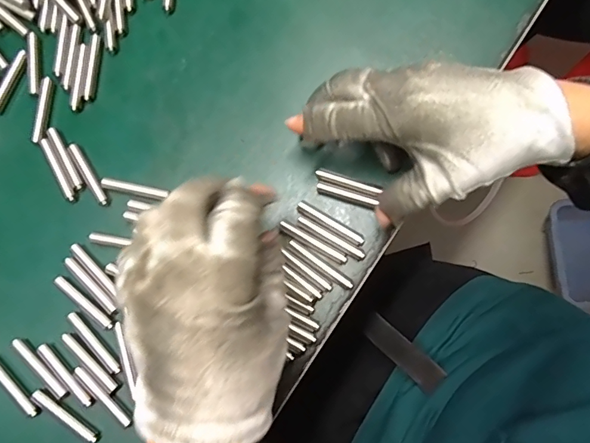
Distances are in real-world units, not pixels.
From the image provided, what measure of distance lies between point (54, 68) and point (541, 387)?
386 millimetres

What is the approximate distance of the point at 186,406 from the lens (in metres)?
0.194

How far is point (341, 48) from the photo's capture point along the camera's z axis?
30.7 centimetres

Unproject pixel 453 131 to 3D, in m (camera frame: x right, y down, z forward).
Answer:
(0.080, -0.045, 0.215)

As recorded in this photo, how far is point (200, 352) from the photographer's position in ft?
0.632

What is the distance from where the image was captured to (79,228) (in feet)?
1.010

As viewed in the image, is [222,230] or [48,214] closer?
[222,230]

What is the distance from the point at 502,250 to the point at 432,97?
2.869 feet

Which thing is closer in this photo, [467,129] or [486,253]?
[467,129]

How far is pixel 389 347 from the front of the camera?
37.6 centimetres

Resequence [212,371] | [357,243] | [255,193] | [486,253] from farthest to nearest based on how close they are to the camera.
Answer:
[486,253] > [357,243] > [255,193] > [212,371]

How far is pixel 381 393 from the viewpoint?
1.319 feet

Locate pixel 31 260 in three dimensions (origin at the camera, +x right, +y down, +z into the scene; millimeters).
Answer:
(-176, 26, 311)

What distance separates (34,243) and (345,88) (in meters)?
0.233

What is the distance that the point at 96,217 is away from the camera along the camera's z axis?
308mm

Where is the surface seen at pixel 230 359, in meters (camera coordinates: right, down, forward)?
(-0.027, 0.060, 0.194)

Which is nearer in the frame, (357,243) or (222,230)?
(222,230)

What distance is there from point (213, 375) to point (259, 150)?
0.526ft

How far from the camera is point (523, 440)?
8.80 inches

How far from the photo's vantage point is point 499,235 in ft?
3.193

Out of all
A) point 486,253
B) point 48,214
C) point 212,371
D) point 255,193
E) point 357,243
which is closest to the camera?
point 212,371

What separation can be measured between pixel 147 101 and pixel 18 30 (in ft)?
0.369

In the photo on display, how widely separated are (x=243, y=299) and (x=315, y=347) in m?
0.097
